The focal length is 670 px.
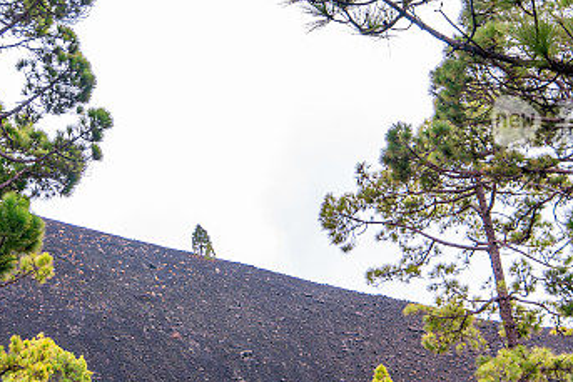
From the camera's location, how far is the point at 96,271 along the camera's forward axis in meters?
26.1

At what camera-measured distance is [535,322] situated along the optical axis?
36.1 feet

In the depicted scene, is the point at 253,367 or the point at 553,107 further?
the point at 253,367

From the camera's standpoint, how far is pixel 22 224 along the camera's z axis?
6.17 metres

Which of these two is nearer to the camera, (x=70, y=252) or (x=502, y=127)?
(x=502, y=127)

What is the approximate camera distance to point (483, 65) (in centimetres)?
578

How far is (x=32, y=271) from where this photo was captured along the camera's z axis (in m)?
8.52

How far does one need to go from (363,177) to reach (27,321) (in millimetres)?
15349

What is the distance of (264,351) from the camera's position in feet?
79.4

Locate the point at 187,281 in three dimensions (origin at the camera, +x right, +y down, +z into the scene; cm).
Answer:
(-415, 366, 2790)

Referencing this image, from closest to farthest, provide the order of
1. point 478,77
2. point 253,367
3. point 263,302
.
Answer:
point 478,77, point 253,367, point 263,302

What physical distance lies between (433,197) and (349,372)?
14727mm

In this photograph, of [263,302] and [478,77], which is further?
[263,302]

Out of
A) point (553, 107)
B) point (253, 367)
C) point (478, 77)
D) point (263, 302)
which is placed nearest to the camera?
point (553, 107)

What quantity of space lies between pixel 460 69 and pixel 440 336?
175 inches

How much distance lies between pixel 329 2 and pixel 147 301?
22.4m

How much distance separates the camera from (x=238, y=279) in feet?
95.9

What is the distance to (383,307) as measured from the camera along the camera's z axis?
95.3ft

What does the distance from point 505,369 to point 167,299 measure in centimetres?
1797

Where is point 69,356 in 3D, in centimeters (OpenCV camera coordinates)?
(-346, 260, 1059)

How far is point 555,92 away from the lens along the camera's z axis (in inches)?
205

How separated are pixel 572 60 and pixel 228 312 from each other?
2247cm

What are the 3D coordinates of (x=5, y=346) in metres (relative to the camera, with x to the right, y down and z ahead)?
(-8.62, 4.74, 20.18)
